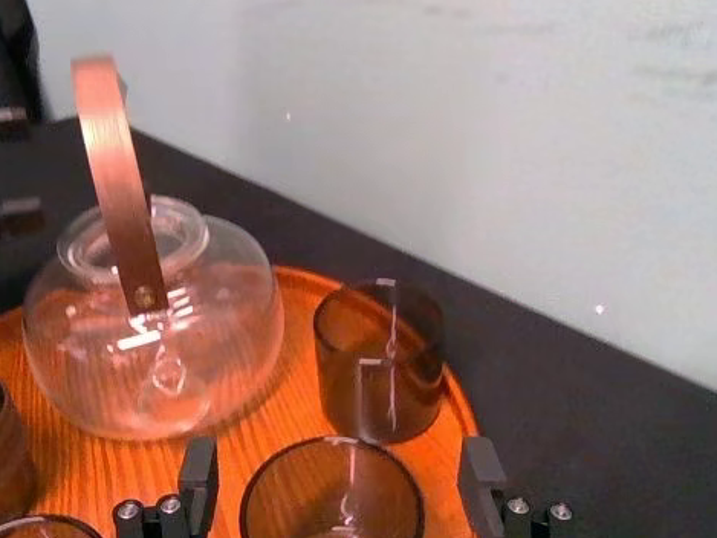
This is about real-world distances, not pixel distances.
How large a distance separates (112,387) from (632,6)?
12.50 inches

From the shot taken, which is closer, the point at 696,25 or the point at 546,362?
the point at 696,25

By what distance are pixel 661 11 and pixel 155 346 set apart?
0.292 m

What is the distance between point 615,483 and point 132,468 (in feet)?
0.784

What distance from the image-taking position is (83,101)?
0.243 m

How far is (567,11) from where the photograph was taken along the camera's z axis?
329 mm

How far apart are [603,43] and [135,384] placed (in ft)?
0.970

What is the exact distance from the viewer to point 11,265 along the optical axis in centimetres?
48.4

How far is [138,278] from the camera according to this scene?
26.0 cm

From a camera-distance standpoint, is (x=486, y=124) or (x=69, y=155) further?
(x=69, y=155)

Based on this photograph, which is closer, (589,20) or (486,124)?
(589,20)

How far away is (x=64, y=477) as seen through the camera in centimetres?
29.6

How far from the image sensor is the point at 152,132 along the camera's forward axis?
0.739 metres

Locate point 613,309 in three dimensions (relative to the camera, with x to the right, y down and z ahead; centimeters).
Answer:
(15.7, 2.5, 38.1)

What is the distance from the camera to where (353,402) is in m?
0.301

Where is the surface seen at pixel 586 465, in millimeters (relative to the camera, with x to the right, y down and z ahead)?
(112, 97, 303)

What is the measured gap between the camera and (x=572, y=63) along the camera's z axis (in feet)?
1.111
